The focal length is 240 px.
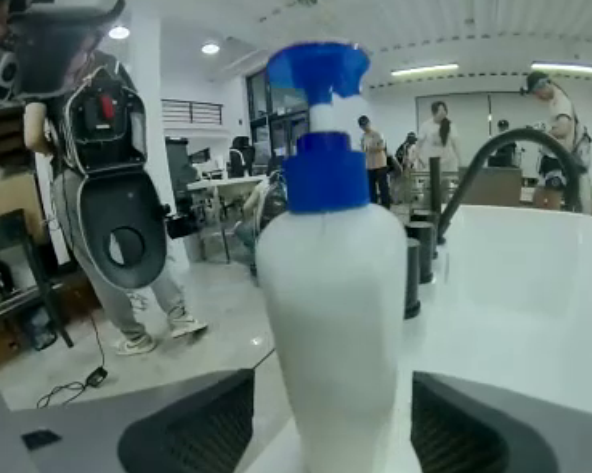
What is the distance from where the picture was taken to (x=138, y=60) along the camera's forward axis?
1.69m

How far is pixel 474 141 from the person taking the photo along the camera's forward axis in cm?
464.3

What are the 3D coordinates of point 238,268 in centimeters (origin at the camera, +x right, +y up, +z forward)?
(-52.8, -28.8, 217.9)

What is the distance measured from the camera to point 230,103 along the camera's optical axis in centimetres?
867.9

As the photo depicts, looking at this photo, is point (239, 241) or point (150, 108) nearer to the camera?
point (150, 108)

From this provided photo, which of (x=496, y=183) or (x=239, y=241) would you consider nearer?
(x=496, y=183)

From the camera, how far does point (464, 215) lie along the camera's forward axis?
0.84 meters

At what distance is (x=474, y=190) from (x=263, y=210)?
155.0 centimetres

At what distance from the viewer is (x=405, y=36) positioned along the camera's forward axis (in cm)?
296.9

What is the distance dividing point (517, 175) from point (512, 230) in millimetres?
1004

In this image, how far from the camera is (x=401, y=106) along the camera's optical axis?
5.34 m

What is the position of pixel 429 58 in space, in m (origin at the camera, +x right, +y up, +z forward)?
(2.380, 3.408, 3.605)

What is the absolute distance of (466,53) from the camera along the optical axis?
3.16m

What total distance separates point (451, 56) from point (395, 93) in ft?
6.50

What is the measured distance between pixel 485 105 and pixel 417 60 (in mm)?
2073

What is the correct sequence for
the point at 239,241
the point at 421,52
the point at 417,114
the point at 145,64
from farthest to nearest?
the point at 417,114 → the point at 421,52 → the point at 239,241 → the point at 145,64

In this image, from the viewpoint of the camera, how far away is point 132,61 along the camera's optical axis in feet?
5.67

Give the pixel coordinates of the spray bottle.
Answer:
[334, 278]
